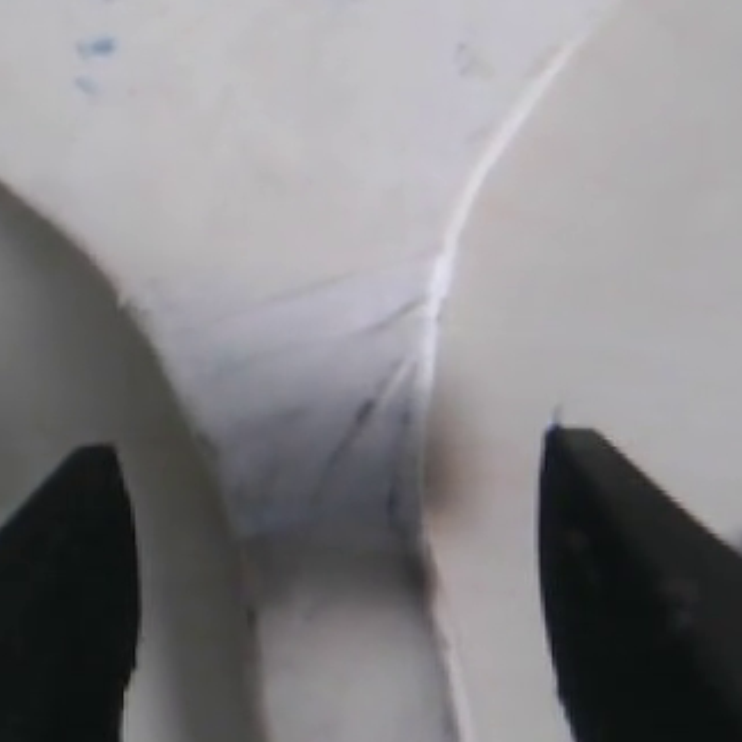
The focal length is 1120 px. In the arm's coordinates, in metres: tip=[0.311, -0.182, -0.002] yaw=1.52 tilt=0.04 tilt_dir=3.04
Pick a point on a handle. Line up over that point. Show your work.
Handle: pixel (324, 640)
Spot straight below the gripper: (334, 507)
Offset right in the picture ~ -0.001 m
Offset up in the picture ~ -0.016 m
Picture right, in the arm's axes = (cos(yaw), sin(yaw)) = (cos(1.52), sin(1.52)) = (0.051, 0.999)
Picture up, in the arm's axes = (-sin(yaw), cos(yaw)) = (-0.999, 0.051)
Move = offset right * picture right + offset up * picture up = -0.001 * (0.051, 0.999) + (-0.016) * (-0.999, 0.051) = (0.016, -0.002) m
New position = tip + move = (0.311, -0.182) + (0.016, -0.002) = (0.327, -0.184) m
Distance to move = sqrt(0.016**2 + (-0.002)**2) = 0.016 m
Lined up to begin with (within 0.02 m)? 0.016 < 0.02, so yes
